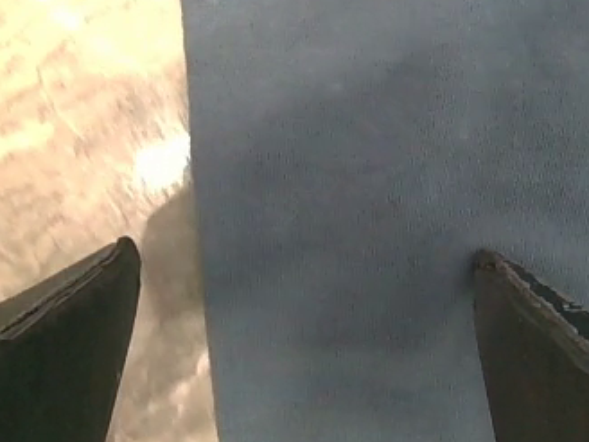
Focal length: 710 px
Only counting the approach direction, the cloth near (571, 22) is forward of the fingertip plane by 35 millimeters.
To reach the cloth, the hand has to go right.
